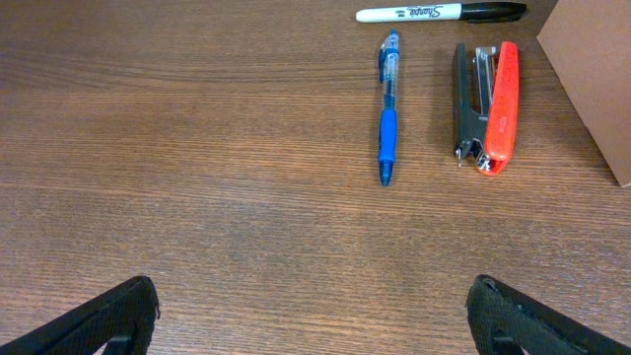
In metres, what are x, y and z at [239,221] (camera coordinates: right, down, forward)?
(-0.051, 0.028, 0.209)

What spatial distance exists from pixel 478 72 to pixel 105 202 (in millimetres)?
281

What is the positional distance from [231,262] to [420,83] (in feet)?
0.616

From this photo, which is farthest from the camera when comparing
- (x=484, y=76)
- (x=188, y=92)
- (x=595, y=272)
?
(x=188, y=92)

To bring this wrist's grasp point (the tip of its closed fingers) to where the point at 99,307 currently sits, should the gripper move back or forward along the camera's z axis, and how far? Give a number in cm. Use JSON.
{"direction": "back", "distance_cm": 2.3}

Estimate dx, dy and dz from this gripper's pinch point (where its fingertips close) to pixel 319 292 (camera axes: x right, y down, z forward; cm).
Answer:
(0.3, 3.1, 8.8)

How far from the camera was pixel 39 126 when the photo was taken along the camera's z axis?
0.898 ft

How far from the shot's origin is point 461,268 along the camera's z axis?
0.179 metres

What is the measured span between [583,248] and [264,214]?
0.610ft

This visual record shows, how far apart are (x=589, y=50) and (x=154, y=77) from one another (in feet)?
1.082

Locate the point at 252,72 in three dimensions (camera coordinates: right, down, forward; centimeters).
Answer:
(-5.4, -9.0, 27.2)

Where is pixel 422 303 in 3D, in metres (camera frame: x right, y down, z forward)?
(0.058, 0.068, 0.174)

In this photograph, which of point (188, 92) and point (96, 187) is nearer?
point (96, 187)

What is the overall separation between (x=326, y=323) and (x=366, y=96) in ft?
0.532

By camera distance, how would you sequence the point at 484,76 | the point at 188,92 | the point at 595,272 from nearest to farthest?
the point at 595,272 < the point at 484,76 < the point at 188,92

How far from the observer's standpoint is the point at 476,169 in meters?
0.206

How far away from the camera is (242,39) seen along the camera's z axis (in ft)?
0.964

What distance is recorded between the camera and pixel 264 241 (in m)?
0.201

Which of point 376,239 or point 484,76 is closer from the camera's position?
point 376,239

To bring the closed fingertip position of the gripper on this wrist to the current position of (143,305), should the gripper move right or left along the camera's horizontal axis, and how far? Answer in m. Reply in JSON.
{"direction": "left", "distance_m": 0.047}

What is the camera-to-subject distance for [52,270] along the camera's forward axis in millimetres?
209

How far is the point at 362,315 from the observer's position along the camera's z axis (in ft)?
0.572

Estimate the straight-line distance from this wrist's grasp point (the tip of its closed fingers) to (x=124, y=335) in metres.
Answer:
0.051

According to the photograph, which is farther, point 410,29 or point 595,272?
point 410,29

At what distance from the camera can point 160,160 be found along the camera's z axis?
0.789ft

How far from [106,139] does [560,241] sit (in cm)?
32.5

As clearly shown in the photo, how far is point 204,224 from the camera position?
211 mm
